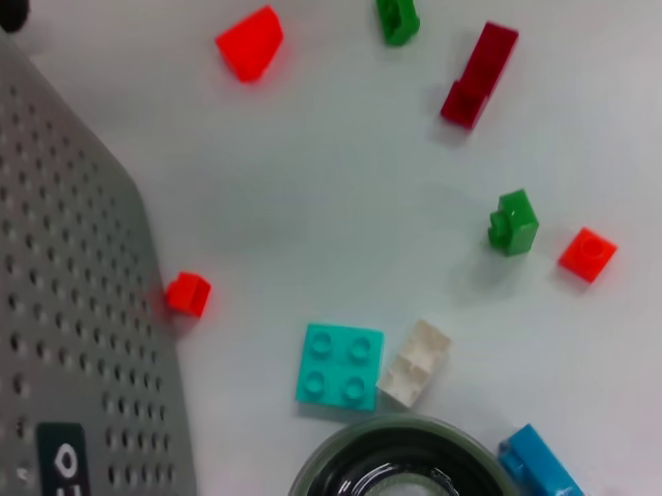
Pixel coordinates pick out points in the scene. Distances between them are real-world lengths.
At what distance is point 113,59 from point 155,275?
12.9 cm

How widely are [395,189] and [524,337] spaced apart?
0.267ft

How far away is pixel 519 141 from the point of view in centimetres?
27.3

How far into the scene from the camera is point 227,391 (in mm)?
257

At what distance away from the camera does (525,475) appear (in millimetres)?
216

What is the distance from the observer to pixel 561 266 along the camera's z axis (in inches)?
9.93

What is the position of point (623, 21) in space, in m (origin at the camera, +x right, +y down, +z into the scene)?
(0.133, -0.103, 0.284)

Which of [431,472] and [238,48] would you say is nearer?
[431,472]

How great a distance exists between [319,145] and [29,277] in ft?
0.505

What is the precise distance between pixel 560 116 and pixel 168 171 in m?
0.177

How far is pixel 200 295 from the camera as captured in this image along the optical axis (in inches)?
10.37

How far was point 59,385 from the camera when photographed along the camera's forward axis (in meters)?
0.163

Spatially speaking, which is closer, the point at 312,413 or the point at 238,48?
the point at 312,413

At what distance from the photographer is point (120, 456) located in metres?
0.184

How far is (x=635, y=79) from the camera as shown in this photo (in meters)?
0.274

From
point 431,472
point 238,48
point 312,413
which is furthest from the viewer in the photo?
point 238,48

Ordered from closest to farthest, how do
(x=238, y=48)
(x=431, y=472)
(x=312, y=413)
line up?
1. (x=431, y=472)
2. (x=312, y=413)
3. (x=238, y=48)

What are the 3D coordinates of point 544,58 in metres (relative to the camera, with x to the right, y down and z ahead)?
(0.098, -0.086, 0.284)

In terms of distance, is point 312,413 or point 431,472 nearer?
point 431,472

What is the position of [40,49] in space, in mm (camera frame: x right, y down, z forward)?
(-147, -105, 330)

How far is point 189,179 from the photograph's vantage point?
0.292m

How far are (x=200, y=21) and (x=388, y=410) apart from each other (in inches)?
8.35

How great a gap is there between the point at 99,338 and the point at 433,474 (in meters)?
0.115
